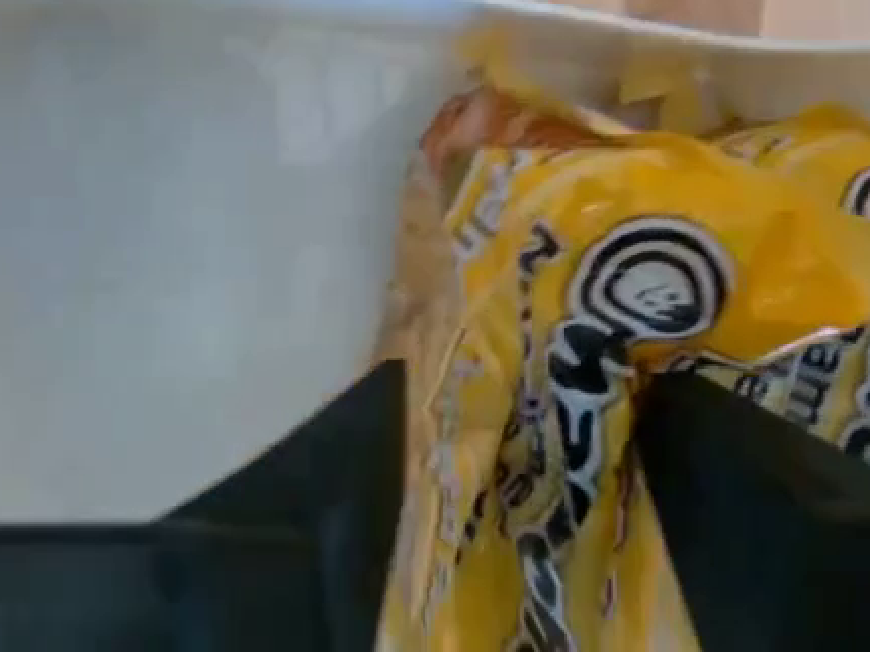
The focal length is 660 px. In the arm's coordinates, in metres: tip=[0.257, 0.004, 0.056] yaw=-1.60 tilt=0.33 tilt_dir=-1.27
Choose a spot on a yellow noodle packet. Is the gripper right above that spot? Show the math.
Yellow noodle packet: at (692, 345)
Where the gripper would land: (515, 400)
Gap right in the picture ≈ 0.015 m
Gap up in the picture ≈ 0.016 m
Picture right, in the arm's axes = (cos(yaw), sin(yaw)) = (cos(-1.60), sin(-1.60)) = (-0.029, -1.000)
Picture up, in the arm's axes = (-sin(yaw), cos(yaw)) = (1.000, -0.029)
Move = gap right × picture right + gap up × picture up = 0.015 × (-0.029, -1.000) + 0.016 × (1.000, -0.029) = (0.016, -0.015) m
Goal = tip + move = (0.257, 0.004) + (0.016, -0.015) = (0.273, -0.011) m
Distance to move = √(0.016² + (-0.015)²) = 0.022 m
Lined up (within 0.02 m)? 0.022 ≥ 0.02, so no
